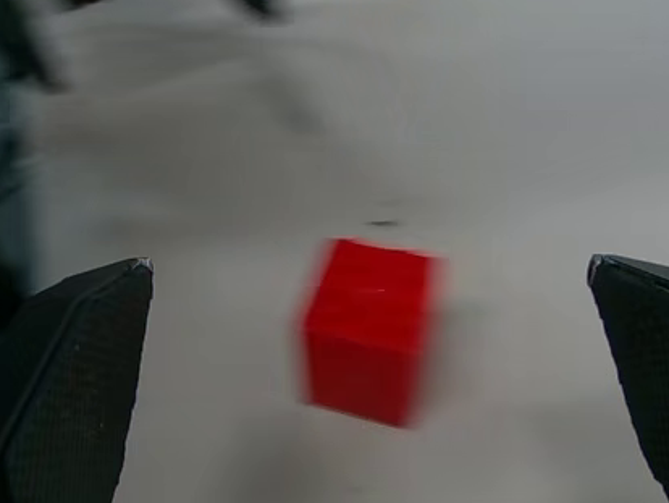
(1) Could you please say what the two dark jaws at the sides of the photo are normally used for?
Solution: They are normally used for grasping and holding objects.
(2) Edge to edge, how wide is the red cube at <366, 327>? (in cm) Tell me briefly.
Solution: The physical width of the red cube at <366, 327> comes out to 2.9 cm.
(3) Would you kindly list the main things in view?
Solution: Two dark gripper fingers, a red block, a pale surface, and blurry dark shapes at the upper left.
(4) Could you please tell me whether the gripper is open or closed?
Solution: It is open.
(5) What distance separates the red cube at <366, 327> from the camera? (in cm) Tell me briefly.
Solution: Seen from the camera, the red cube at <366, 327> lies at a depth of 14.7 cm.
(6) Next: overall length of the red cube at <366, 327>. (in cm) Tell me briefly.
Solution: The length of the red cube at <366, 327> is about 4.2 cm.
